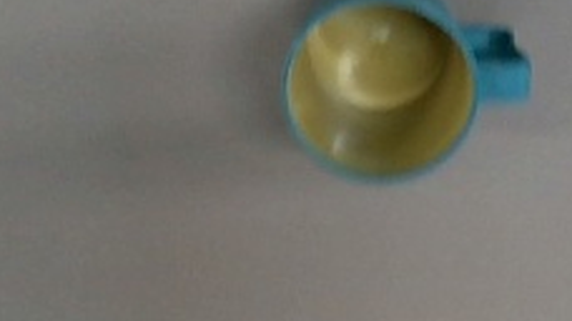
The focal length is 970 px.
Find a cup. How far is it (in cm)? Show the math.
Position in the image: (387, 78)
Edge pixels: (345, 175), (446, 5)
Span in the image = √((446 − 345)² + (175 − 5)²) = 198 px
Actual span ≈ 9.6 cm
Distance = focal length × actual span / span in the image = 970 × 9.6 / 198 = 47.0 cm
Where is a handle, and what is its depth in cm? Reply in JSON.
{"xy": [500, 61], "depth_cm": 44.8}
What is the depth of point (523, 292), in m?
0.548
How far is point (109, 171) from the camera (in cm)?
53.2
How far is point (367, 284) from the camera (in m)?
0.550
